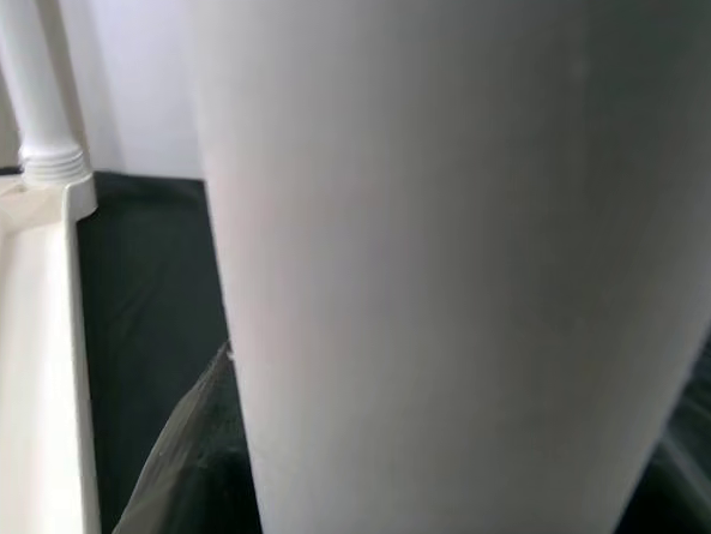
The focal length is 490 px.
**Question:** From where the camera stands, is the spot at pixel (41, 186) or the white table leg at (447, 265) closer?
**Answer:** Looks like the white table leg at (447, 265).

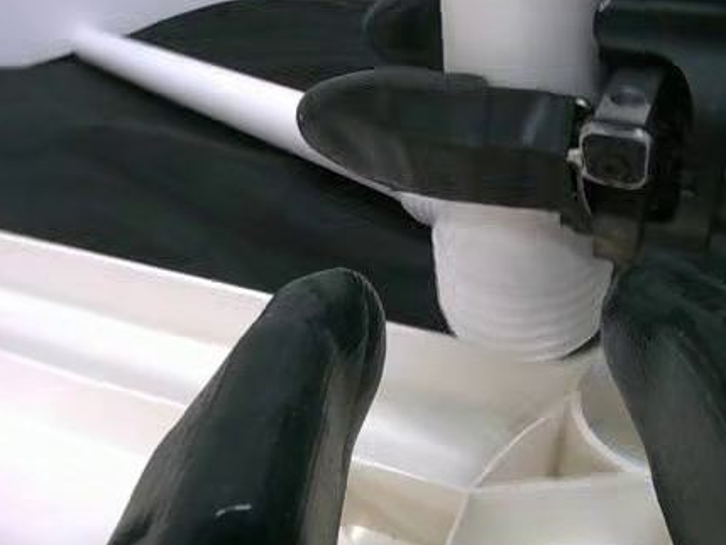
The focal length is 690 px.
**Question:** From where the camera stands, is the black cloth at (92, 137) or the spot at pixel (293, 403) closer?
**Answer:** Looks like the spot at pixel (293, 403).

